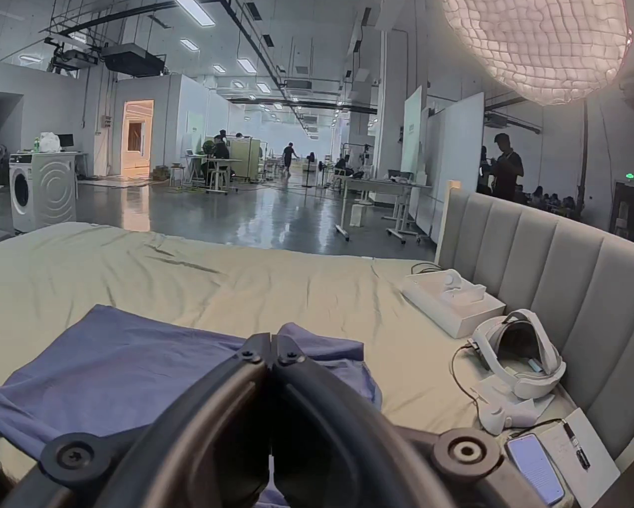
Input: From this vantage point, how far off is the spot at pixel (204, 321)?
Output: 63.8 centimeters
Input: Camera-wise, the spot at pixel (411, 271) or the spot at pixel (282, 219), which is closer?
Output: The spot at pixel (411, 271)
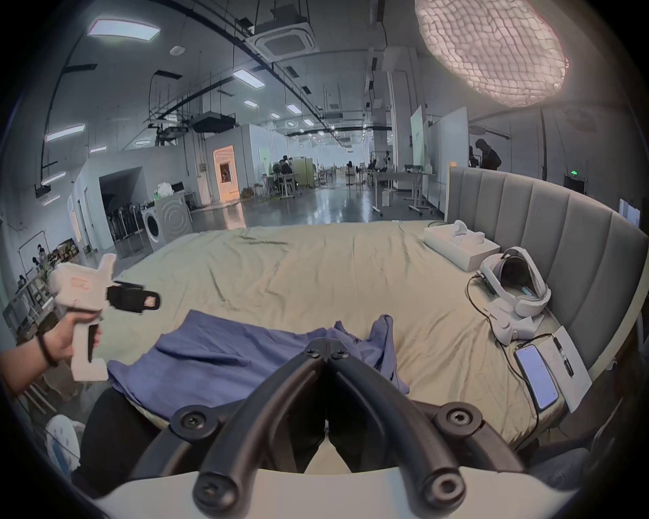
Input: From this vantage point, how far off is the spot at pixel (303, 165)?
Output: 647.1 centimeters
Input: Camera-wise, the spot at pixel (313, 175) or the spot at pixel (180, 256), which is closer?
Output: The spot at pixel (180, 256)
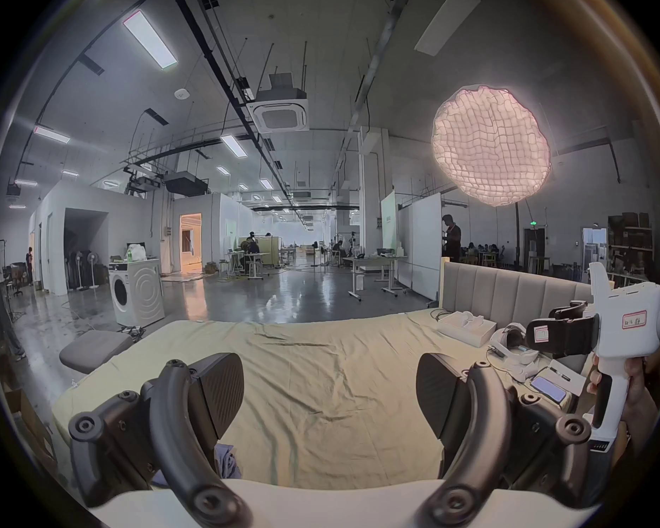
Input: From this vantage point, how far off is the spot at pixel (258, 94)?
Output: 240.4 centimeters
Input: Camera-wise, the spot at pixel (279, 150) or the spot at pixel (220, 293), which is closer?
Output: The spot at pixel (220, 293)
